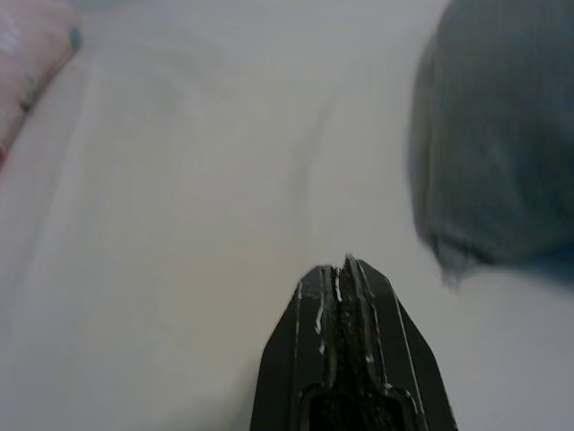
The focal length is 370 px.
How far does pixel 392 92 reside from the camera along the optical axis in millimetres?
410

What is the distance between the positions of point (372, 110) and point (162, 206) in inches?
9.49

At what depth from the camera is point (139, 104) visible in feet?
1.602

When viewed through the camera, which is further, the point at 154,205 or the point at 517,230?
the point at 154,205

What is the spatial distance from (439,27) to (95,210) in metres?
0.410

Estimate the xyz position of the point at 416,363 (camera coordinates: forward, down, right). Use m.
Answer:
(0.069, 0.027, 0.024)

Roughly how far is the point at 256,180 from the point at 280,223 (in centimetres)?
6.1

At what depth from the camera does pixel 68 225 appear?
1.208 ft

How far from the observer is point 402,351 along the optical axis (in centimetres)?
7.0

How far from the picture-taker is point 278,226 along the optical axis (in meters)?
0.322

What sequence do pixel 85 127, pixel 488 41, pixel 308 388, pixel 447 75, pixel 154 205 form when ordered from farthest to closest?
1. pixel 85 127
2. pixel 154 205
3. pixel 447 75
4. pixel 488 41
5. pixel 308 388

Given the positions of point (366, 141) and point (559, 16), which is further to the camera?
point (366, 141)

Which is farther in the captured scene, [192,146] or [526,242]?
[192,146]

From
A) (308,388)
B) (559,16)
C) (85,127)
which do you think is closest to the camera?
(308,388)

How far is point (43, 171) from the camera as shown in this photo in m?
0.433

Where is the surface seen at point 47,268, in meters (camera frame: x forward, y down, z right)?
(0.338, 0.046, -0.225)

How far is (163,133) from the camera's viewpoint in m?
0.437

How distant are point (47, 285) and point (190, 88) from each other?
0.297 meters

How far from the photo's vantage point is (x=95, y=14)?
0.776 meters

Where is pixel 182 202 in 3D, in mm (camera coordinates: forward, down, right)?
(360, -16, -106)

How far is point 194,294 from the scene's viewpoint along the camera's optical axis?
0.295 metres

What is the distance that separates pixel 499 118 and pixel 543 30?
0.056m

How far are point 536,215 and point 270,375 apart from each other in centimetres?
22.6
